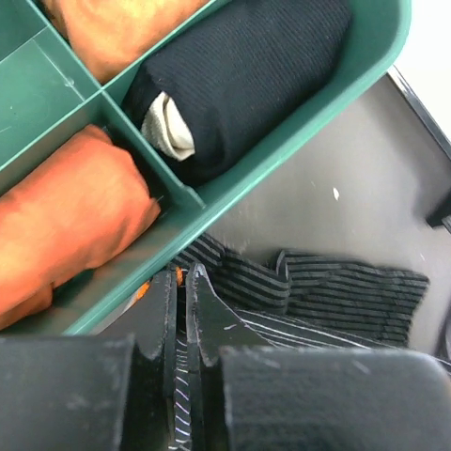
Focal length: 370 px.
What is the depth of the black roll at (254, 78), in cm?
15.6
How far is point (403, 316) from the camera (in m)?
0.24
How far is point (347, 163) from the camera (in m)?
0.23
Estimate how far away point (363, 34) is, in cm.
15.0
